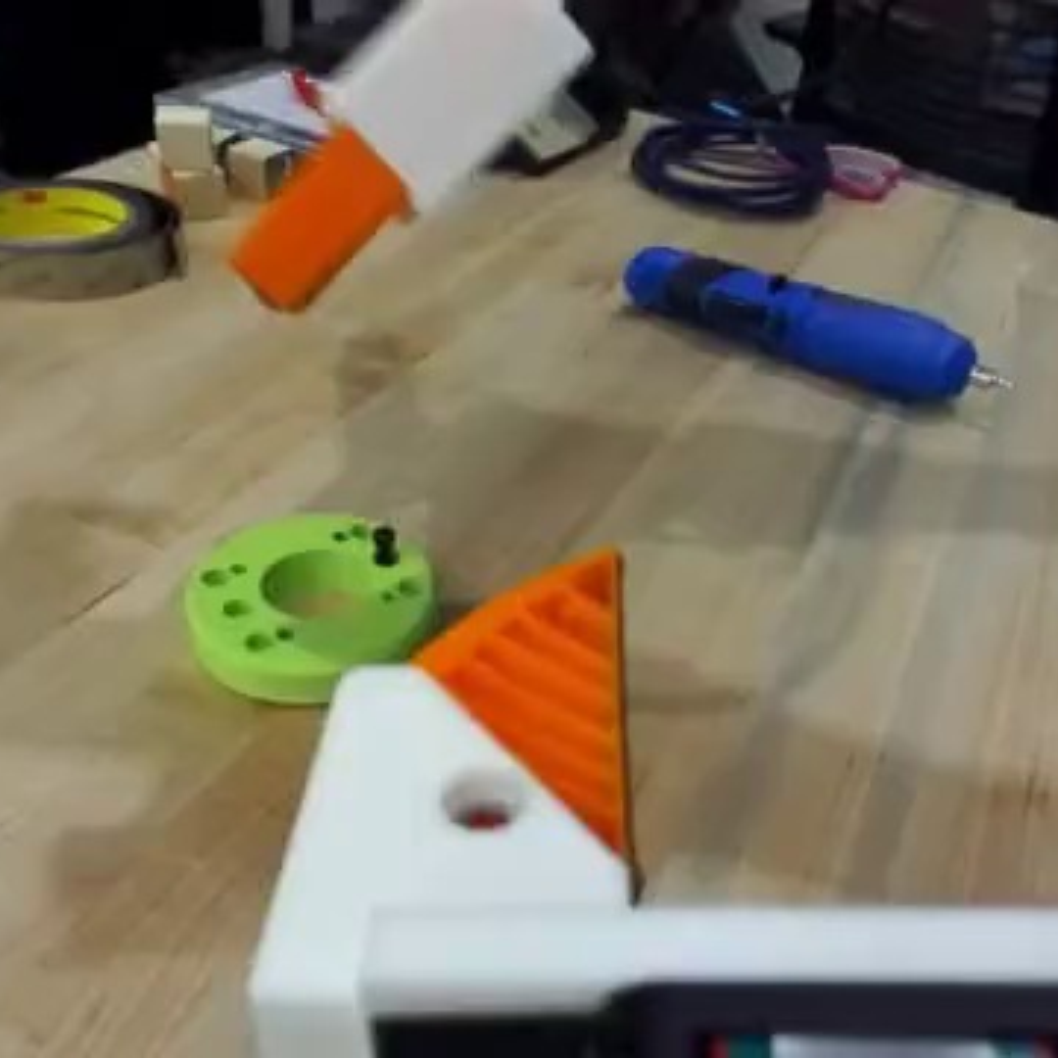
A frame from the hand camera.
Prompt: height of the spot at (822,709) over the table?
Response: Its height is 0.0 inches.

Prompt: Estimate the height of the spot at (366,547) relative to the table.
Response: Its height is 0.8 inches.

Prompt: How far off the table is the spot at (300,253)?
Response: It's 6.6 inches up.

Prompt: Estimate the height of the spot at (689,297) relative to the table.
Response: It's 0.9 inches up.

